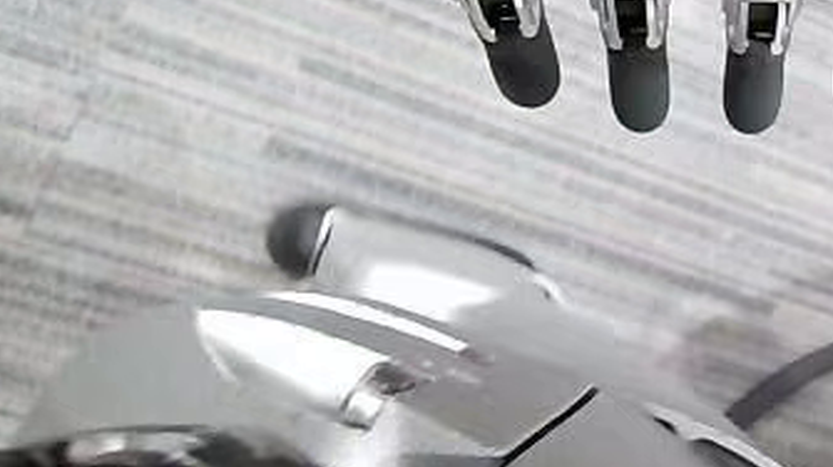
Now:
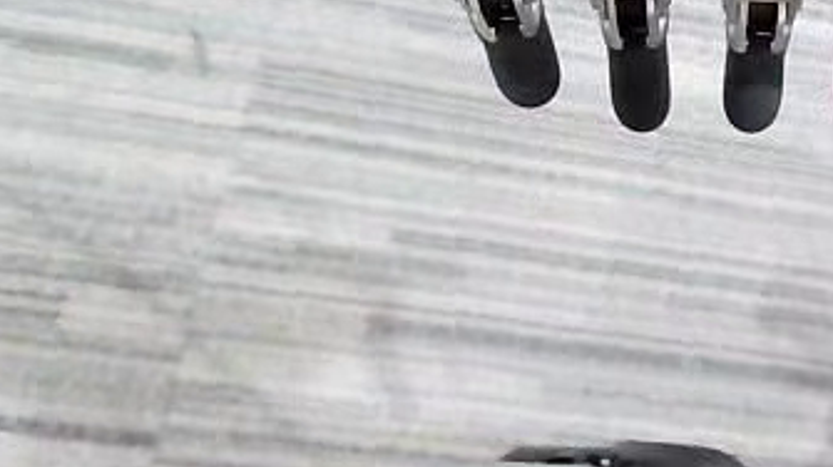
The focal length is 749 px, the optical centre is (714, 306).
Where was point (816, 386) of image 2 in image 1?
[685, 285]
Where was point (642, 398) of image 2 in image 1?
[524, 265]
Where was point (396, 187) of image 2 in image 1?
[315, 18]
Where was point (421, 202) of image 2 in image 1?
[338, 38]
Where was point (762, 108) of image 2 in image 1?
on the gripper
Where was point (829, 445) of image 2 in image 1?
[686, 338]
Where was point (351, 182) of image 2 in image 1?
[270, 3]
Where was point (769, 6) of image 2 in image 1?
on the gripper
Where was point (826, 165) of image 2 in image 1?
hidden
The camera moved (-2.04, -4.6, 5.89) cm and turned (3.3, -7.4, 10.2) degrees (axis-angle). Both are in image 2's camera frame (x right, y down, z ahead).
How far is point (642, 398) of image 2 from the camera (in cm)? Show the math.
In image 1: (524, 265)
Lens distortion: small
Corrected for the turn = (524, 265) rotated by (-3.3, 7.4, -10.2) degrees = (623, 333)
Shift in y = 333 - 398 = -65 px
Pixels from centre = 333 - 306 = 27 px
Depth = (focal length * move down - pixels from centre * move ahead) / shift = (749 * (-4.6) - 27 * 5.89) / (-65) = (-3445.4 - 159.03) / (-65) = -3604.43 / (-65) = 55.5 cm
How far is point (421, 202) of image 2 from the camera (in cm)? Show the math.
In image 1: (338, 38)
Lens distortion: small
Corrected for the turn = (338, 38) rotated by (-3.3, 7.4, -10.2) degrees = (423, 156)
Shift in y = 156 - 202 = -46 px
Pixels from centre = 156 - 306 = -150 px
Depth = (focal length * move down - pixels from centre * move ahead) / shift = (749 * (-4.6) - (-150) * 5.89) / (-46) = (-3445.4 - (-883.5)) / (-46) = -2561.9 / (-46) = 55.7 cm
